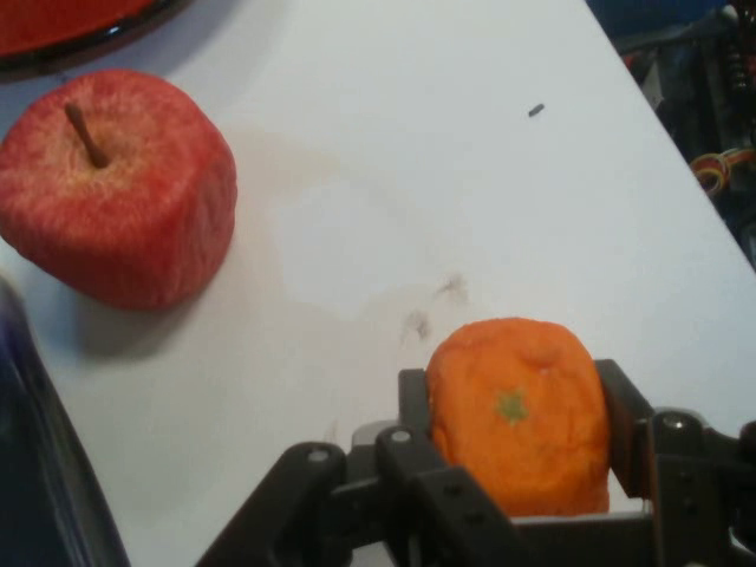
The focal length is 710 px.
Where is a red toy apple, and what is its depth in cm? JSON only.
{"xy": [117, 183], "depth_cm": 21.0}
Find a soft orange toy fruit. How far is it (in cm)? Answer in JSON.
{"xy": [519, 409], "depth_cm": 15.8}
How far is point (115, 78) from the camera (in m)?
0.224
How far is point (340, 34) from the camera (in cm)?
30.9
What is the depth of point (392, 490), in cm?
12.4
